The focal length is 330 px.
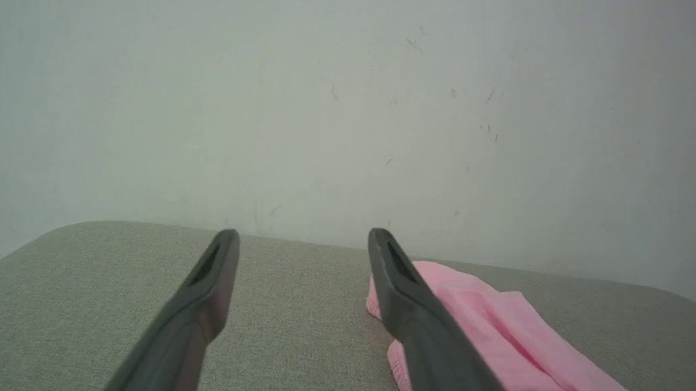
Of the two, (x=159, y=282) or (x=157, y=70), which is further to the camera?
(x=157, y=70)

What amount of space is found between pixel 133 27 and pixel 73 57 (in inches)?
4.91

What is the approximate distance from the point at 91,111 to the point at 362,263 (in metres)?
0.55

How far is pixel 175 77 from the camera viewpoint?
544mm

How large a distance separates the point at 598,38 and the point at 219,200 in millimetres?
715

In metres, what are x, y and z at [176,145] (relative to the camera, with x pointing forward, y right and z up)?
(0.587, -0.315, 0.092)

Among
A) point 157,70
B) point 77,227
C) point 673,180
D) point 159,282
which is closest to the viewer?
point 159,282

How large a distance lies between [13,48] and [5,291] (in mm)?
468

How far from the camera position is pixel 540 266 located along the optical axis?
725 mm

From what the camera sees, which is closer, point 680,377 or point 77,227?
point 680,377

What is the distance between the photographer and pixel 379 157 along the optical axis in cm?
61.7

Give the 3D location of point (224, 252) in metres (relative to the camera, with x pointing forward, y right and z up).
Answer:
(0.091, -0.035, -0.016)

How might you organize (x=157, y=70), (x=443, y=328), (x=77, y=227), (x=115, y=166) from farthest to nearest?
(x=115, y=166) → (x=157, y=70) → (x=77, y=227) → (x=443, y=328)

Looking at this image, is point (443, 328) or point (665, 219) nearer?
point (443, 328)

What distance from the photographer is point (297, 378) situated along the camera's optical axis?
0.27 metres

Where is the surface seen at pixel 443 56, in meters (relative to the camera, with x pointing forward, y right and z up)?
(0.560, 0.157, 0.230)

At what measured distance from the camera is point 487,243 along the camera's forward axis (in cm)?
69.7

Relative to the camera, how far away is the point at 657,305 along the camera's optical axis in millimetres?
523

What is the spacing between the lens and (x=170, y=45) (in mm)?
526

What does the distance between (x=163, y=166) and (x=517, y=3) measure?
669mm

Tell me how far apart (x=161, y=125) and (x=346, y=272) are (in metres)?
0.42

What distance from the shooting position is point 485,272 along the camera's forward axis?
1.723ft

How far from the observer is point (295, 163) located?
0.61 m
